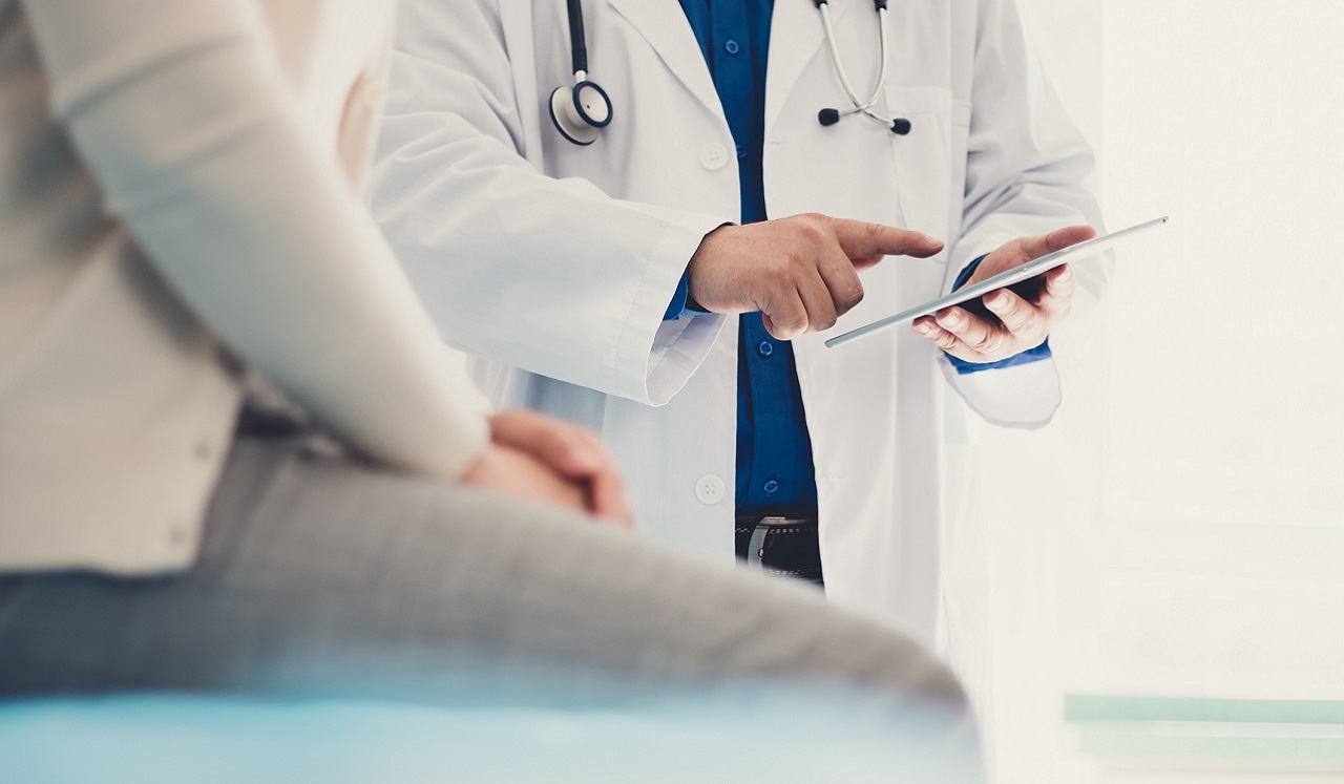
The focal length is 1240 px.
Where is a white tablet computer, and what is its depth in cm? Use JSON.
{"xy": [1007, 279], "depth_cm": 75.6}
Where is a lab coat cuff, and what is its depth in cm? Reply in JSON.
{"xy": [663, 333], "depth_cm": 91.9}
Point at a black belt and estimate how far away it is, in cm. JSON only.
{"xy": [781, 545], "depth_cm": 100.7}
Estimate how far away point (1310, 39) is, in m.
1.454
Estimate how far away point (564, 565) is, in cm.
42.7
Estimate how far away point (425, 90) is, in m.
0.984
